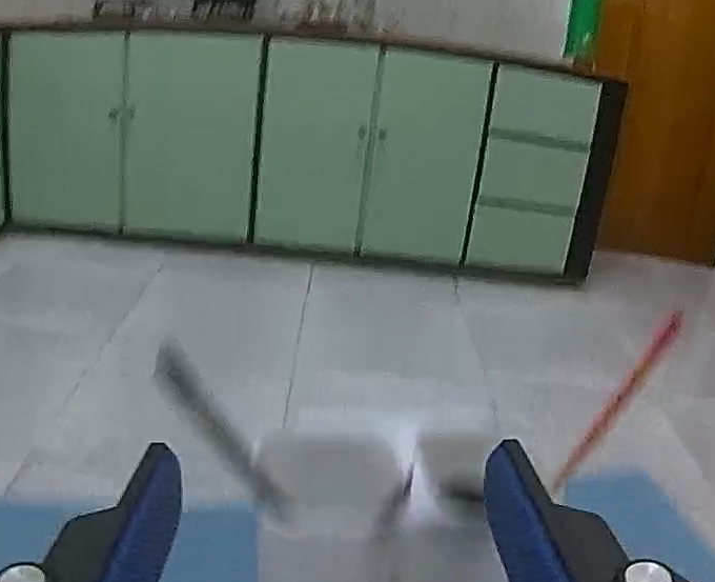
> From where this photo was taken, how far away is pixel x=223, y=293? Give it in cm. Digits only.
190.1
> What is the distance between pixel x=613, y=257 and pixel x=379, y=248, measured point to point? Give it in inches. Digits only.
45.2
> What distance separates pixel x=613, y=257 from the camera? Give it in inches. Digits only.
104.7
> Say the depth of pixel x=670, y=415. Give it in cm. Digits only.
154.3
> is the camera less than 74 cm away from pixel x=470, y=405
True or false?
false
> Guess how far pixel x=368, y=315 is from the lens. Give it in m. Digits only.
1.882
